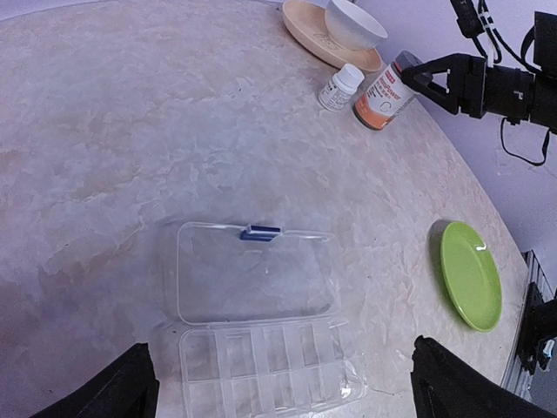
In a camera coordinate system whose z axis points into the scene, would the small white bottle @ <341, 87> sit at a lower z than the lid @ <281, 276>?
(A) no (B) yes

(A)

Treating the image as a 2D array with row 0 at the bottom, is the blue latch in a higher-numbered row than the small white bottle @ <341, 87>?
(A) yes (B) no

(B)

If a scanner swept across the photo starting from its right edge, which would it reach first, the small white bottle @ <341, 87> or the blue latch?
(A) the blue latch (B) the small white bottle

(B)

A guess about which side of the blue latch the small white bottle @ <341, 87> is on turned out correct. Which side was guessed, left or right?
(A) right (B) left

(A)

If a photographer sorted just the lid and the small white bottle @ <341, 87> into near and far layers, would the lid go in the foreground or the background?
(A) the background (B) the foreground

(B)

